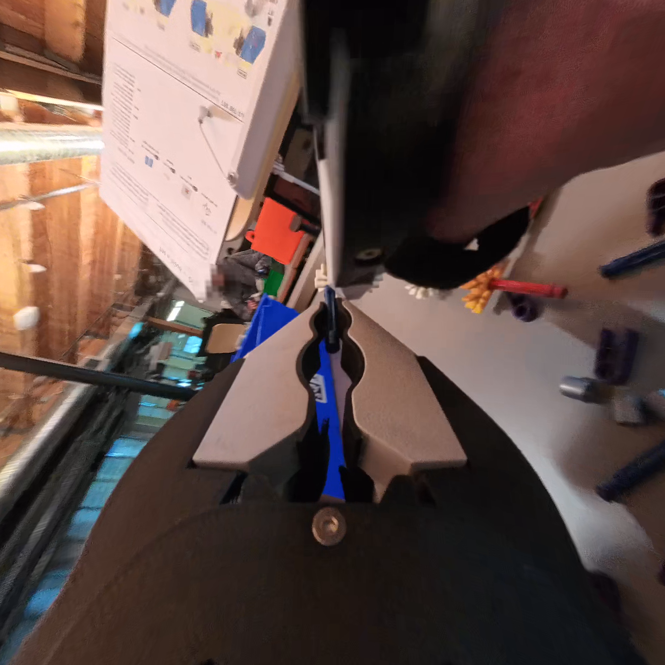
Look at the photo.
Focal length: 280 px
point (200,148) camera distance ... 12 in.
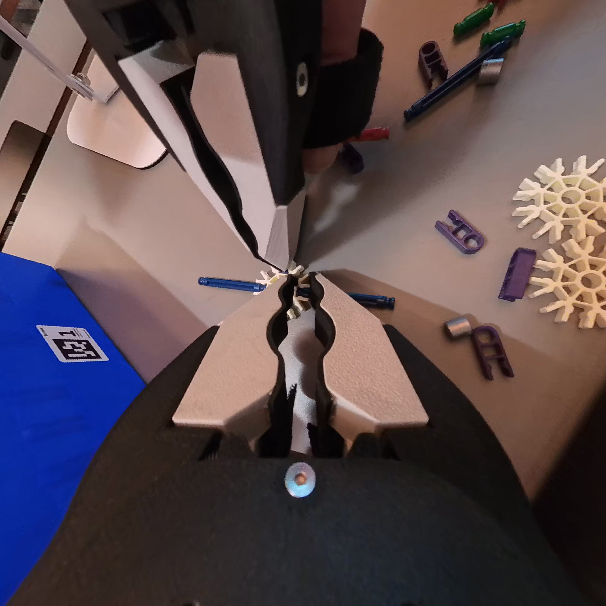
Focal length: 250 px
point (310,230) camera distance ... 6 in.
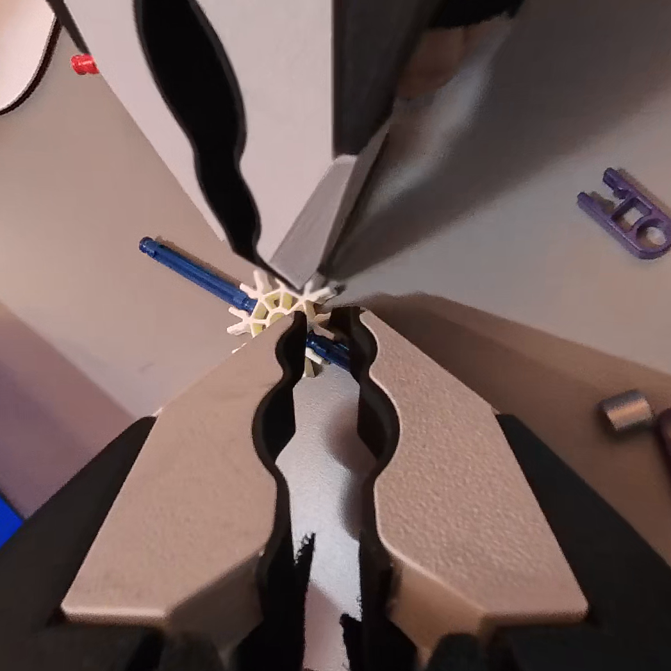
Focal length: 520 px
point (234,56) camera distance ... 3 in.
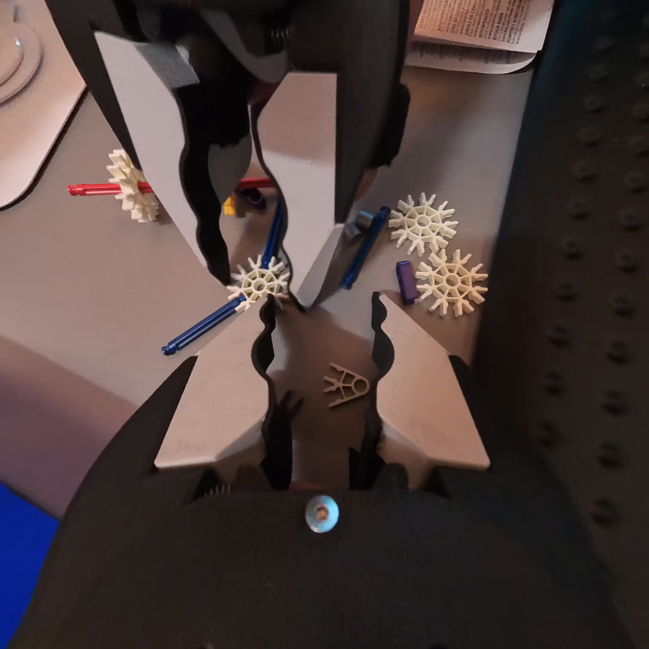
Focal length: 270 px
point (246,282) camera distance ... 6 in.
